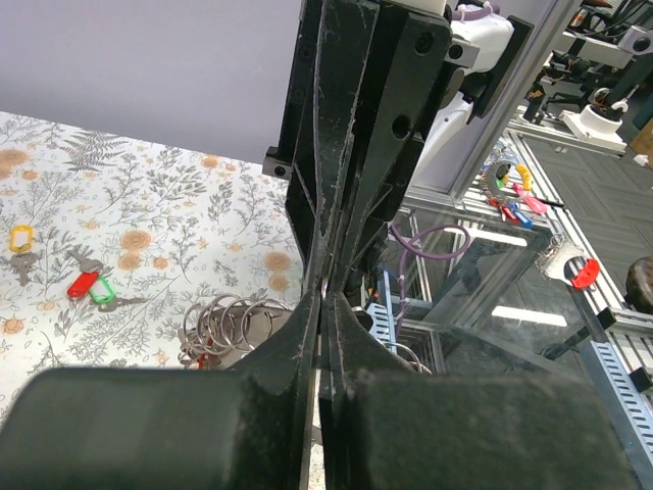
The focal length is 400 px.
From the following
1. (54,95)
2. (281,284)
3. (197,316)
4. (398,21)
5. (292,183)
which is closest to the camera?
(398,21)

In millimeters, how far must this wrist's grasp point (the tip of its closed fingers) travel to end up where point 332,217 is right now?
33

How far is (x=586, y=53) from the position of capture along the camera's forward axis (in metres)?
0.747

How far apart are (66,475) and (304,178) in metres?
0.169

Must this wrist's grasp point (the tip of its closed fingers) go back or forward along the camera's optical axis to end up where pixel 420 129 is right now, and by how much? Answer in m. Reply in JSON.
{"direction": "forward", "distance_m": 0.047}

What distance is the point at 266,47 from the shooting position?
0.653m

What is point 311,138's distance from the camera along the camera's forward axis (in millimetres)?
188

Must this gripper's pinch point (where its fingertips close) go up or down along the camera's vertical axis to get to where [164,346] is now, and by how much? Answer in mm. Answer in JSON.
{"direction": "down", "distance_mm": 93}

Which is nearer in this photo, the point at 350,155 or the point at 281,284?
the point at 350,155

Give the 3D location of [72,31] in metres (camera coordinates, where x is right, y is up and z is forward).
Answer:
(-0.418, 0.357, 0.640)

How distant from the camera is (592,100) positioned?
3.993 ft

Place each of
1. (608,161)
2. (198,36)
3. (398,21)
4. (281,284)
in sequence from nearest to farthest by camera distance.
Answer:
1. (398,21)
2. (281,284)
3. (198,36)
4. (608,161)

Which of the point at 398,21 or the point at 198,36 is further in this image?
the point at 198,36

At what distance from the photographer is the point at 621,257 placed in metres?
2.316

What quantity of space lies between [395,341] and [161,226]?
1.238 feet

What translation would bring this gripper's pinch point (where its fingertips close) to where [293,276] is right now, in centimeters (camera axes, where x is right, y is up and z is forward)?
(-4.8, -1.9, 43.1)

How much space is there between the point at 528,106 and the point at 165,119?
102.0cm

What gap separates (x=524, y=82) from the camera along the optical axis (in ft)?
2.155

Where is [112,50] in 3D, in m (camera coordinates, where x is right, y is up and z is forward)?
(-0.363, 0.335, 0.658)

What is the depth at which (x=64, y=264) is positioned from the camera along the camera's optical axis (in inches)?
19.79

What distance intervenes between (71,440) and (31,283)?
560 mm

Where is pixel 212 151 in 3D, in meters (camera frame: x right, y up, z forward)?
(-0.230, 0.195, 0.784)

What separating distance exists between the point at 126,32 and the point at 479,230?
2.338 feet

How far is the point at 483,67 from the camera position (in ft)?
1.540

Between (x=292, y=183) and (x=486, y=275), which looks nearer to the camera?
(x=292, y=183)

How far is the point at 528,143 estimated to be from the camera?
117.4 cm

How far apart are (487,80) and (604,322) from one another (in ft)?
1.505
